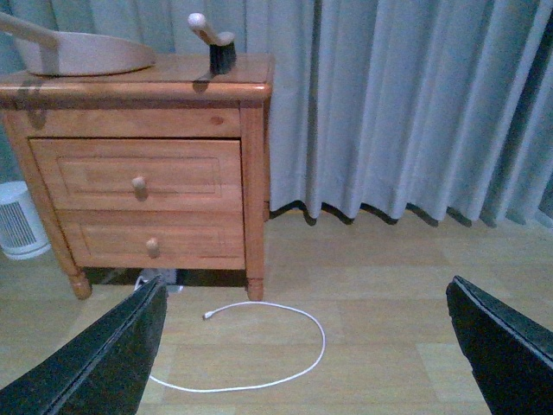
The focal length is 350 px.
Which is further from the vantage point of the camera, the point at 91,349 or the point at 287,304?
the point at 287,304

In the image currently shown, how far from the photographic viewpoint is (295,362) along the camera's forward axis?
2.287ft

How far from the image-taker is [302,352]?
717mm

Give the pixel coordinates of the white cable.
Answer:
(324, 341)

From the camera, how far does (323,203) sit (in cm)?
118.1

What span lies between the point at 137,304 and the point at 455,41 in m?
1.017

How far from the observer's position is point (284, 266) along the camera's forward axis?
37.81 inches

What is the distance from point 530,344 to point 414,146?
3.278ft

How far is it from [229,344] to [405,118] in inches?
29.40

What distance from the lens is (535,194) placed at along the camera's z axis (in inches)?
41.46

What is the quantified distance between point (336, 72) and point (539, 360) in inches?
36.11

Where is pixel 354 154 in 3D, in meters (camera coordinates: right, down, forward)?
(0.231, -0.166, 1.008)

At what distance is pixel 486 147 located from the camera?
987 mm

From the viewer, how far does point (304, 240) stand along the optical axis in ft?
3.494

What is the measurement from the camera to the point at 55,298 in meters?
0.847

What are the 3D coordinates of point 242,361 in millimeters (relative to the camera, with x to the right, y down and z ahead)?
(-69, 308, 699)

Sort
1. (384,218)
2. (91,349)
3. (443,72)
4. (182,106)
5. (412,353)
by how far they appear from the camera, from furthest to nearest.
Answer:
(384,218) > (443,72) > (412,353) > (182,106) > (91,349)

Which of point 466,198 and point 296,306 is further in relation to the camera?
point 466,198
